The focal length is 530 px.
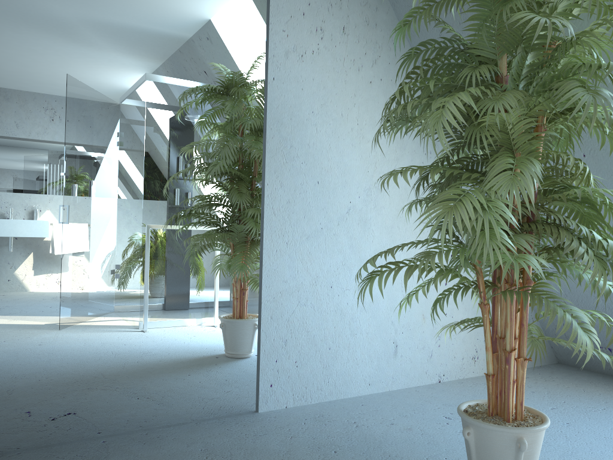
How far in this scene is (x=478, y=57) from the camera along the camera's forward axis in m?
1.79

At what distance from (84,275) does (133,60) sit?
881mm

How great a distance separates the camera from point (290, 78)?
2.50 m

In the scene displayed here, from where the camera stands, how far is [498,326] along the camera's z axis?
1.77 meters

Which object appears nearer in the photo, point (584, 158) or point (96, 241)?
point (96, 241)

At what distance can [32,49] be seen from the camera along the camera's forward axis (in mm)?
1964

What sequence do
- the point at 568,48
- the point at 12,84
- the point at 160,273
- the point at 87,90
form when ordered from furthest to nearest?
1. the point at 160,273
2. the point at 87,90
3. the point at 12,84
4. the point at 568,48

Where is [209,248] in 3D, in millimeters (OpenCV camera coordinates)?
(-426, 83, 2323)

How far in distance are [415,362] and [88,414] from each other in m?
1.69

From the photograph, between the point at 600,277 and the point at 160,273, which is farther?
the point at 160,273

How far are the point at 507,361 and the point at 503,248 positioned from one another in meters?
0.53

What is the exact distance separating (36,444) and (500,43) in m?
2.14

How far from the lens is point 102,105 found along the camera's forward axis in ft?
6.86

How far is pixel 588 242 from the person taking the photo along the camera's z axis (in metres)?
1.53

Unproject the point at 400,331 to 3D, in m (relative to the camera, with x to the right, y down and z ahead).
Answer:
(0.51, 0.55, 2.87)

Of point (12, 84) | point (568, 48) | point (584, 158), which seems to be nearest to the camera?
point (568, 48)

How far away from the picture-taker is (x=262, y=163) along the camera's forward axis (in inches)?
96.6

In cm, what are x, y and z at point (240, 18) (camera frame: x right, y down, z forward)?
(-30, -95, 239)

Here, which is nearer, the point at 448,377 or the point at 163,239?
the point at 163,239

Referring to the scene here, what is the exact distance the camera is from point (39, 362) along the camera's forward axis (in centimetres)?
199

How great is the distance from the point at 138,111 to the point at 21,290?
0.82 metres

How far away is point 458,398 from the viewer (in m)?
2.73

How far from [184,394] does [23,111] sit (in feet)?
4.24
